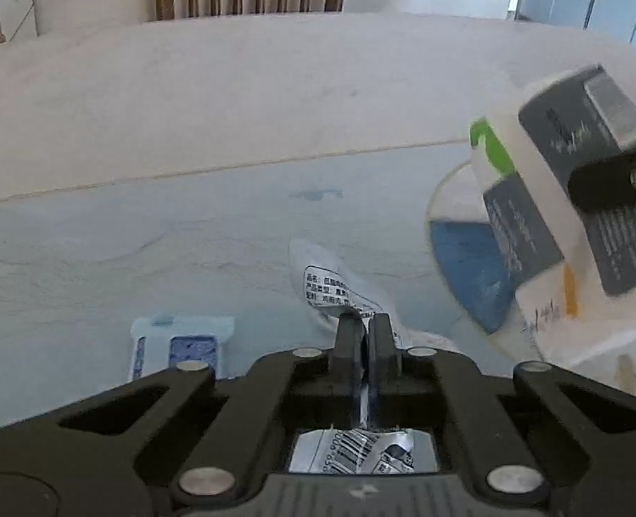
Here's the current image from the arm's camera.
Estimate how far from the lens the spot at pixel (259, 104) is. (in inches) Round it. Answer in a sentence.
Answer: Looking through the camera, the spot at pixel (259, 104) is about 17 in away.
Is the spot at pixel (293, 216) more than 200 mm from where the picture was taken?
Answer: yes
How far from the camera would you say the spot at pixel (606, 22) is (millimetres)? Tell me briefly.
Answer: The depth of the spot at pixel (606, 22) is 2266 mm.
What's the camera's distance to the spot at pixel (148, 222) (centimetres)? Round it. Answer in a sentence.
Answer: The range from the camera to the spot at pixel (148, 222) is 32 cm.
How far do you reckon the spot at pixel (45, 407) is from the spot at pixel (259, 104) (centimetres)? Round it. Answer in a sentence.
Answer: Measured in 3D, the distance from the spot at pixel (45, 407) to the spot at pixel (259, 104) is 30 cm.
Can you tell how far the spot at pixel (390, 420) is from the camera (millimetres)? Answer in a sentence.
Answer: Along the camera's viewing axis, the spot at pixel (390, 420) is 99 mm out.
